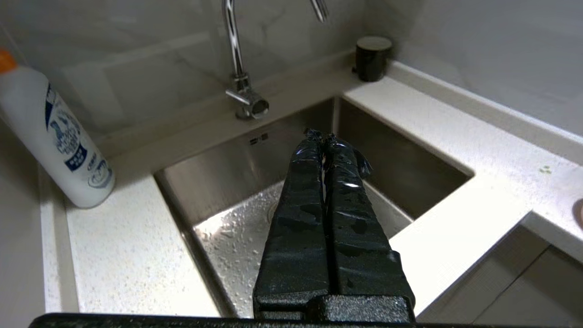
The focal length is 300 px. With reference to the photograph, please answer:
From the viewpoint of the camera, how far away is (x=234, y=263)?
0.671m

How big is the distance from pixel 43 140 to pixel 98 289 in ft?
0.786

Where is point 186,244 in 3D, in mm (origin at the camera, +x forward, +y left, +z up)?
(485, 175, -126)

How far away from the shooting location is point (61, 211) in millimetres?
522

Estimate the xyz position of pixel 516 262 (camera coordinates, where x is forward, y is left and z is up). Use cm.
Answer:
(55.4, -41.9, -17.8)

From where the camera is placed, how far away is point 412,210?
2.373 ft

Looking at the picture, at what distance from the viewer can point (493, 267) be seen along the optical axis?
60.1cm

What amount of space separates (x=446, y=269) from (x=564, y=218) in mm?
230

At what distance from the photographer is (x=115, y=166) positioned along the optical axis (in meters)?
0.619

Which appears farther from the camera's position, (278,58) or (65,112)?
(278,58)

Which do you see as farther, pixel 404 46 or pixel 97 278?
pixel 404 46

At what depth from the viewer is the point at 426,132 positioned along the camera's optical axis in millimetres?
640

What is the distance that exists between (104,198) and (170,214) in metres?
0.141

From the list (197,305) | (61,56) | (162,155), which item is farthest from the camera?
(162,155)

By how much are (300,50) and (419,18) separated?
0.297m

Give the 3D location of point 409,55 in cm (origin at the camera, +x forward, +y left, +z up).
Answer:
(76.7, -30.0, 29.3)

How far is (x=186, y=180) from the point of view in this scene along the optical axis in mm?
665

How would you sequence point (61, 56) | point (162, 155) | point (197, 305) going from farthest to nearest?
point (162, 155), point (61, 56), point (197, 305)

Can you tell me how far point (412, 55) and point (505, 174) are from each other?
382mm

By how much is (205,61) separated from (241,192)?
329 mm

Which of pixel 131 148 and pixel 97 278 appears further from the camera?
pixel 131 148

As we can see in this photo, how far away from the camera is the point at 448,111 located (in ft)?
2.261

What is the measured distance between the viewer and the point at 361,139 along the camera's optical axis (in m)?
0.789
